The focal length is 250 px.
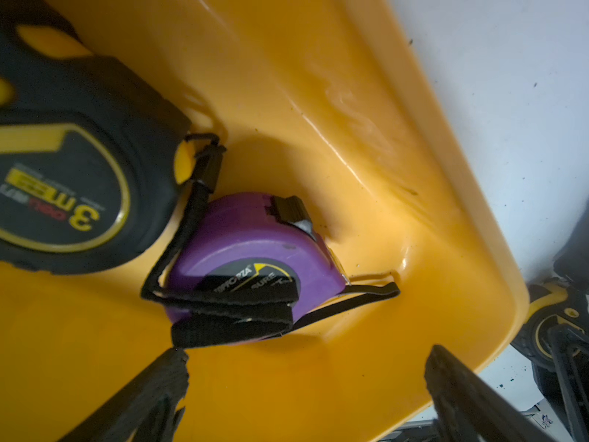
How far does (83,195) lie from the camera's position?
70 mm

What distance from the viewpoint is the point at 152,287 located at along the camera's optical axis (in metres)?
0.090

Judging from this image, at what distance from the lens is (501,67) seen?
0.361ft

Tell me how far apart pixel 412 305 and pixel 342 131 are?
113 mm

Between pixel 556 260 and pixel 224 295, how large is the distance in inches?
11.00

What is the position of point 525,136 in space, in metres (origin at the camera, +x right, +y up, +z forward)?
(0.131, 0.045, 0.133)

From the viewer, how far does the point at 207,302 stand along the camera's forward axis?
0.096 metres

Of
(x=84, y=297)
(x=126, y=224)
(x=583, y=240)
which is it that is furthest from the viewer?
(x=583, y=240)

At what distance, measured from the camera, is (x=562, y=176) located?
156 millimetres

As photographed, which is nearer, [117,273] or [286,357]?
[117,273]

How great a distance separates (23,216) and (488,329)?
180 millimetres

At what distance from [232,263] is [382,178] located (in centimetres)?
8.2

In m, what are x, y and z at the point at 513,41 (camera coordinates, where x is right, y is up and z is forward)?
(0.098, 0.076, 0.105)

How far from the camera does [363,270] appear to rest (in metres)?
0.160

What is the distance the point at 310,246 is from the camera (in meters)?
0.101

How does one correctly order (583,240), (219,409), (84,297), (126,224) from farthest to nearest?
(583,240)
(219,409)
(84,297)
(126,224)

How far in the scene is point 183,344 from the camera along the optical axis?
100 millimetres

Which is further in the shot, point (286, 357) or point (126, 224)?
point (286, 357)

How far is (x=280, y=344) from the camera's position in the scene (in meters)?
0.184

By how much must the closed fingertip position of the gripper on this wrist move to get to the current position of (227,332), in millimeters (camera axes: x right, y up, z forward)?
(-32, 7, 7)

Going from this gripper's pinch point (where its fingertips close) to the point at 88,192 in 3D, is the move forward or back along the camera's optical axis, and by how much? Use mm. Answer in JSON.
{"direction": "back", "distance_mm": 25}

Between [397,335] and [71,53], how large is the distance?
7.32 inches

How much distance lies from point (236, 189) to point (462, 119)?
0.384 feet

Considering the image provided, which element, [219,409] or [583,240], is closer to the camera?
[219,409]

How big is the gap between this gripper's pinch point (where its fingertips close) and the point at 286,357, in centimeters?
10.0

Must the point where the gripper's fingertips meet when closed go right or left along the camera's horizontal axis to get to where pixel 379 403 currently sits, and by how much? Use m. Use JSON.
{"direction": "right", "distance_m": 0.045}

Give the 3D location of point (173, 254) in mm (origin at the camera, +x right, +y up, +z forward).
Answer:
(-44, -11, 93)
